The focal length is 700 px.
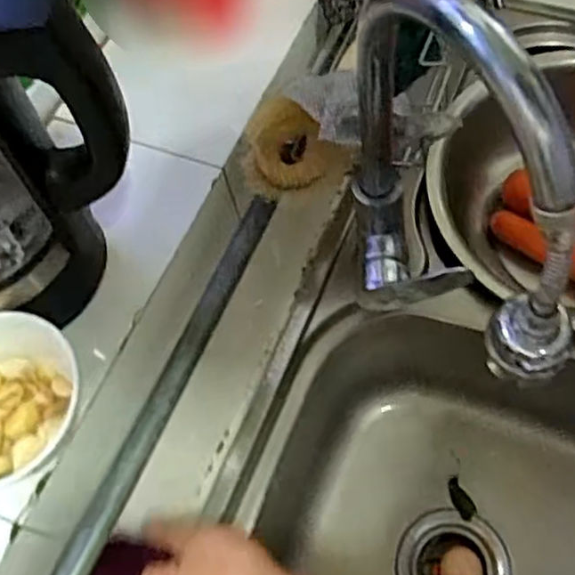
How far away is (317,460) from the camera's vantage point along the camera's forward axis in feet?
2.40

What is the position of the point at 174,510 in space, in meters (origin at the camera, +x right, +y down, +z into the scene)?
(-0.083, 0.165, 0.547)

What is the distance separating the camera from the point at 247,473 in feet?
1.86

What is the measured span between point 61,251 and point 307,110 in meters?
0.22

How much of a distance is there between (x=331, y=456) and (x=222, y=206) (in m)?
0.30

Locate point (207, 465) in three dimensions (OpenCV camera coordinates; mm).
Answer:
(-61, 137, 566)

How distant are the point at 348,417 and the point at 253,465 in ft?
0.63

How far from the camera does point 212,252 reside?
1.902 ft

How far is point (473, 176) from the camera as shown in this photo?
73.5cm

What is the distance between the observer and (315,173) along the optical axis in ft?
1.76

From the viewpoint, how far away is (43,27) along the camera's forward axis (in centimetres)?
33.0

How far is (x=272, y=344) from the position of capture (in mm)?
595

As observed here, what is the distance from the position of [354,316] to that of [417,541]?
10.10 inches

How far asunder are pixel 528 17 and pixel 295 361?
45.6cm

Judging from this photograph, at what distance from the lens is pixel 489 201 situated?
74.0 cm

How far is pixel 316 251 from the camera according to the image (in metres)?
0.64

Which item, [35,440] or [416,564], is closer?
[35,440]

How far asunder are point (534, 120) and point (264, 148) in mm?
253

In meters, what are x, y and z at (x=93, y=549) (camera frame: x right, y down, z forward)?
(-0.126, 0.171, 0.485)
